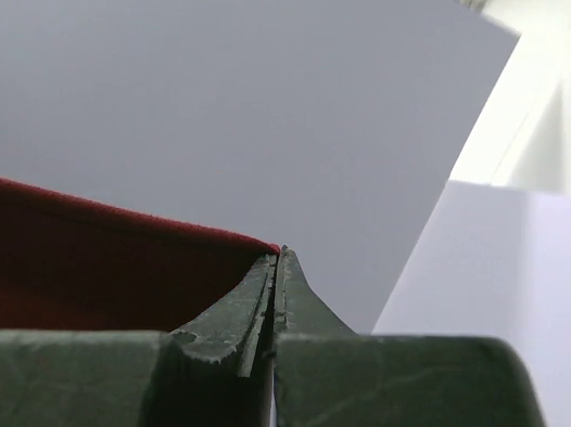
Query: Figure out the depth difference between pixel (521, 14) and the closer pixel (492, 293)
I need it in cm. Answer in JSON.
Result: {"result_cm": 46.1}
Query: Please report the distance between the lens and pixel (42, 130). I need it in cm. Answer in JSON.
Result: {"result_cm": 82.7}
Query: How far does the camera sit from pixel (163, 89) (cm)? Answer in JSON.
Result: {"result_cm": 81.9}
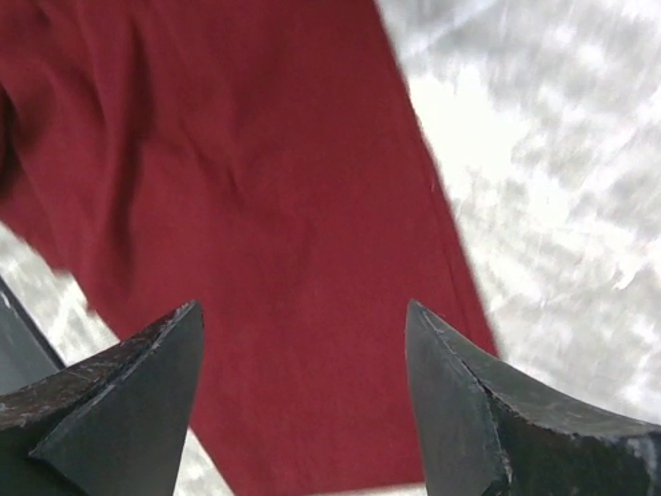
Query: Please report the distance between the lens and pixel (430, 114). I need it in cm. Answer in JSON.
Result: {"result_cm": 27.8}
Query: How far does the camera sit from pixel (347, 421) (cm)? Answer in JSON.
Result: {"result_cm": 28.6}
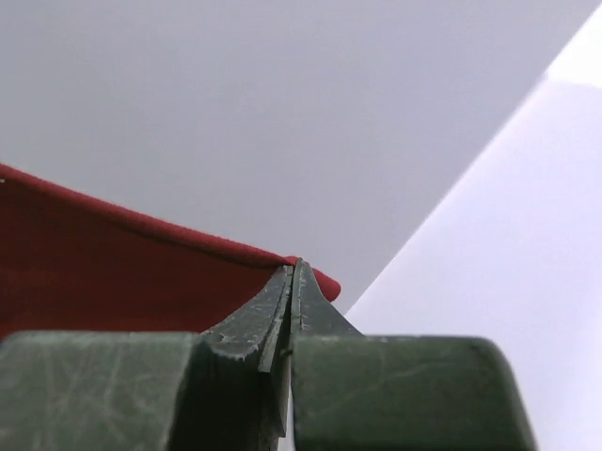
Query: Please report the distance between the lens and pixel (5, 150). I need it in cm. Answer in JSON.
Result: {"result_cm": 73.5}
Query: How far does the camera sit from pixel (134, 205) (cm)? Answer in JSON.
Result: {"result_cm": 78.2}
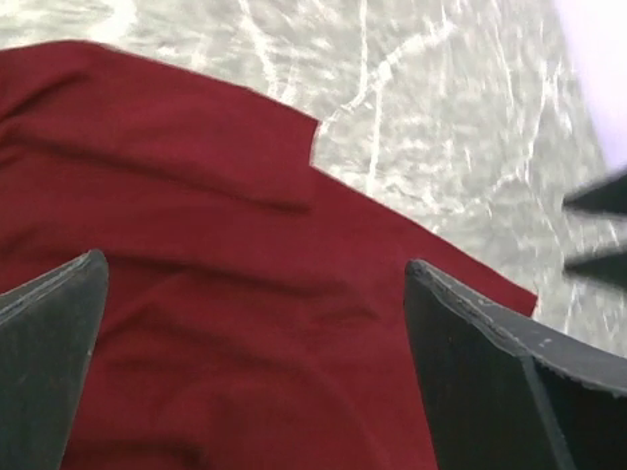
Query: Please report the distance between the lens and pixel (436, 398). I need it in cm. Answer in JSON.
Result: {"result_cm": 12.4}
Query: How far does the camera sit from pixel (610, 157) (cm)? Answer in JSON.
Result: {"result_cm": 73.5}
